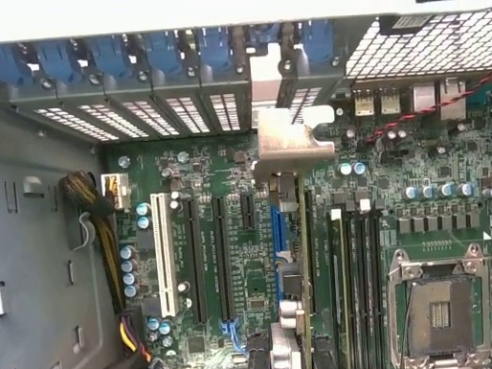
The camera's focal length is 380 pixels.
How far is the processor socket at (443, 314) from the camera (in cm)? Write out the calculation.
True size: about 7.8 cm
Endpoints: (388, 317), (489, 312)
Size in pixels = sqrt((489 - 388)^2 + (317 - 312)^2) = 101 px
Depth = focal length * true size / size in pixels = 380 * 7.8 / 101 = 29.3 cm
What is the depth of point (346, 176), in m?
0.27
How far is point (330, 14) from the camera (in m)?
0.12
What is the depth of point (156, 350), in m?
0.28
